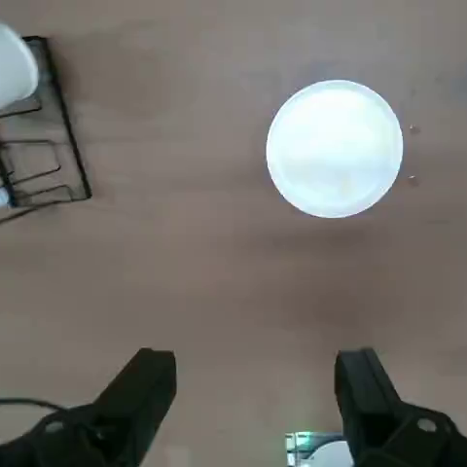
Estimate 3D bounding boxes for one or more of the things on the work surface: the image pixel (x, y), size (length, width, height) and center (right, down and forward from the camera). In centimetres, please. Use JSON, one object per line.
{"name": "white round plate", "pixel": [335, 148], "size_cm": [17.9, 17.8, 2.0], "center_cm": [13.7, -11.3, 50.8]}

